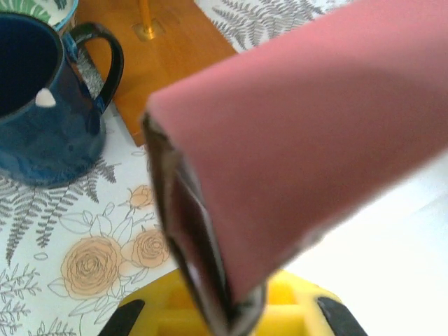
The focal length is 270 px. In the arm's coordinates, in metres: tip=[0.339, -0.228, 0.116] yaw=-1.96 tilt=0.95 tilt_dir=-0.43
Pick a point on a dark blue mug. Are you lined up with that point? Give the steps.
Dark blue mug: at (52, 122)
Spot straight below the gripper: (223, 290)
Gap right in the picture ~ -0.100 m
Gap up in the picture ~ 0.083 m
Picture right, in the arm's axes = (cos(yaw), sin(yaw)) = (cos(-1.96), sin(-1.96)) = (-0.379, -0.925)
Picture up, in the arm's axes = (-sin(yaw), cos(yaw)) = (0.925, -0.379)
Move = gap right * picture right + gap up * picture up = -0.100 * (-0.379, -0.925) + 0.083 * (0.925, -0.379) = (0.115, 0.061) m
New position = tip + move = (0.339, -0.228) + (0.115, 0.061) = (0.454, -0.167) m
Length of the move = sqrt(0.115**2 + 0.061**2) = 0.130 m
Lined up (within 0.02 m)? 0.130 >= 0.02, so no
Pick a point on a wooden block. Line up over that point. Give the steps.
Wooden block: at (187, 45)
Spot straight below the gripper: (223, 290)
Gap right in the picture ~ -0.034 m
Gap up in the picture ~ 0.210 m
Picture right, in the arm's axes = (cos(yaw), sin(yaw)) = (cos(-1.96), sin(-1.96)) = (-0.379, -0.925)
Picture up, in the arm's axes = (-sin(yaw), cos(yaw)) = (0.925, -0.379)
Move = gap right * picture right + gap up * picture up = -0.034 * (-0.379, -0.925) + 0.210 * (0.925, -0.379) = (0.207, -0.048) m
New position = tip + move = (0.339, -0.228) + (0.207, -0.048) = (0.546, -0.276) m
Length of the move = sqrt(0.207**2 + (-0.048)**2) = 0.212 m
Lined up to begin with (within 0.02 m)? 0.212 >= 0.02, so no
